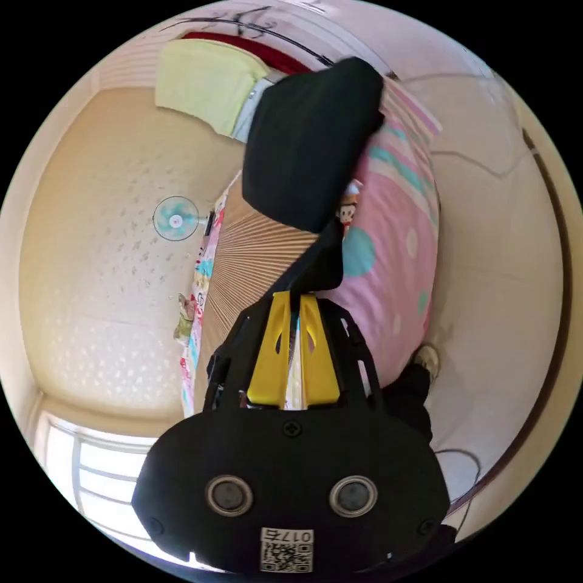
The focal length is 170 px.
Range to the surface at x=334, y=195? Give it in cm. 13.9 centimetres
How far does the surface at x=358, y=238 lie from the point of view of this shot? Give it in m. 0.137 metres
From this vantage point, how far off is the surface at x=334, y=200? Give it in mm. 142 millimetres
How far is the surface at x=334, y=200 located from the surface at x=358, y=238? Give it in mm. 44 millimetres
